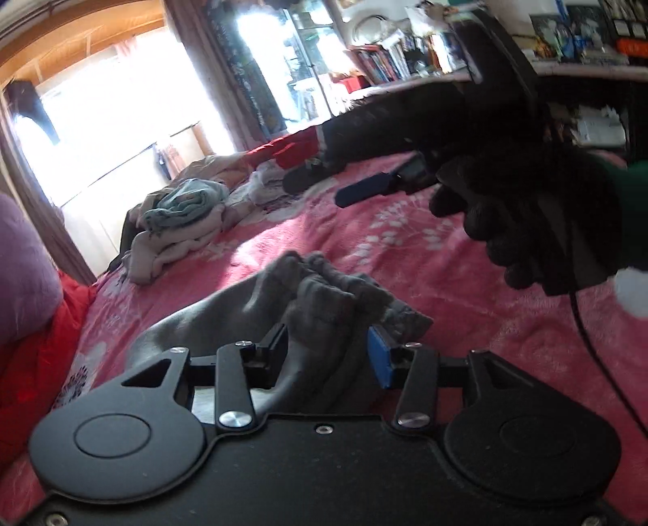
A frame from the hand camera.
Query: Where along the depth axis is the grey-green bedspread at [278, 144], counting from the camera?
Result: I don't see a grey-green bedspread.
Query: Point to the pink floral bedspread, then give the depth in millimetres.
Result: [405, 250], 317 mm
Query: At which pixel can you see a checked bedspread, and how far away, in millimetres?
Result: I don't see the checked bedspread anywhere in the frame.
